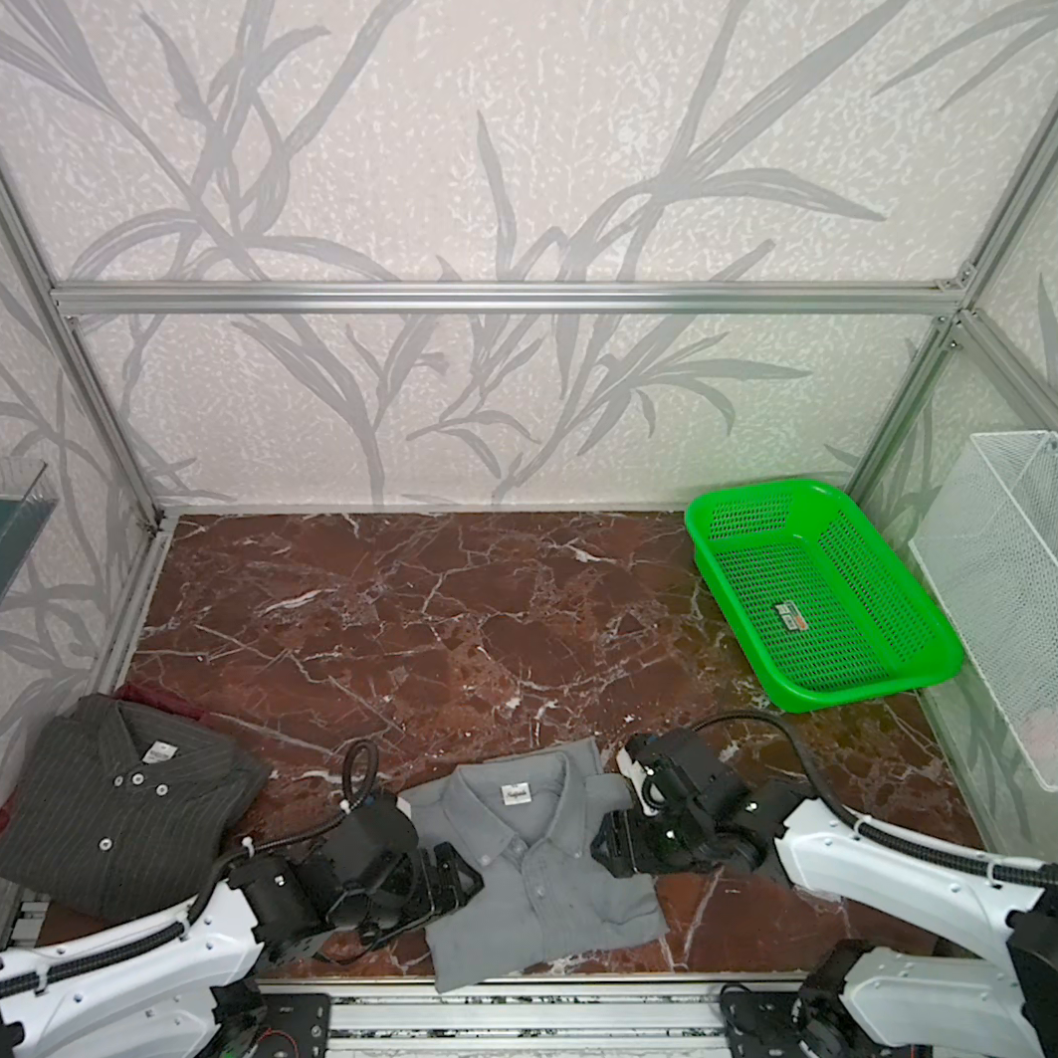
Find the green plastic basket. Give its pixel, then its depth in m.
(814, 606), 1.115 m
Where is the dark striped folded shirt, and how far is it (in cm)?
(118, 782), 87.2 cm
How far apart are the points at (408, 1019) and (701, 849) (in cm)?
37.1
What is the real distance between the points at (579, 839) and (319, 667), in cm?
43.5
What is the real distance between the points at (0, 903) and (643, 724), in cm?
83.8
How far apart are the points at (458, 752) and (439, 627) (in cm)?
20.7
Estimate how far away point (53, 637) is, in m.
1.016
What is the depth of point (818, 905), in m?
0.844
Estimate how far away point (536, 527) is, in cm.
123.3
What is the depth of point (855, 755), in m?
0.966
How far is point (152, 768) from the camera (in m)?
0.864
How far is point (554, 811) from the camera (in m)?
0.854
